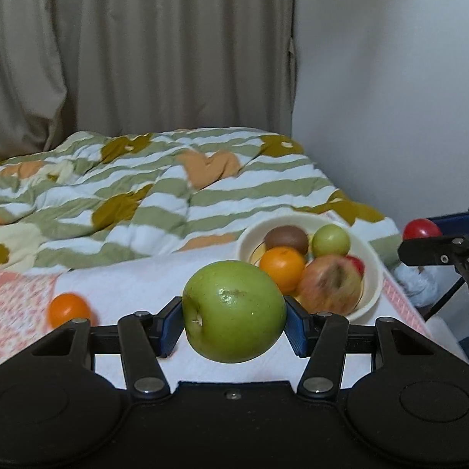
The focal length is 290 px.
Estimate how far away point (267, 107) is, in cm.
142.1
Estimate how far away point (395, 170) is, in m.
0.80
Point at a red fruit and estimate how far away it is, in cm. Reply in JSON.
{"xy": [418, 229], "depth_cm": 15.6}
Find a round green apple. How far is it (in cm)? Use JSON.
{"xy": [233, 305], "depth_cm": 11.7}
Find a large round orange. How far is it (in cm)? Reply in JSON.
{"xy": [65, 306], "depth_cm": 27.5}
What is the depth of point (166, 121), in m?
1.33
